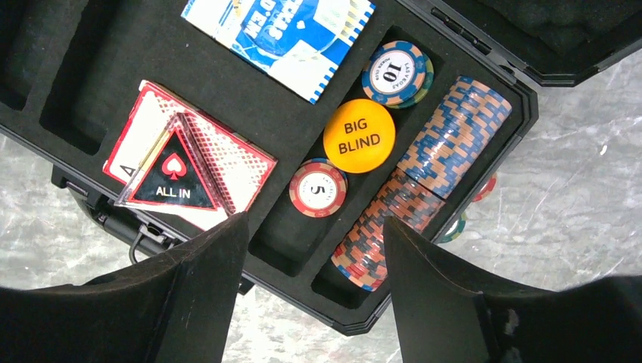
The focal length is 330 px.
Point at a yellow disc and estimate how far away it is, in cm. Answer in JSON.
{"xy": [359, 132], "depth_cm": 21.3}
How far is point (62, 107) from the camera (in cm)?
21.7
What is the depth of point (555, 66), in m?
0.191
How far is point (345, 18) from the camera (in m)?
0.184
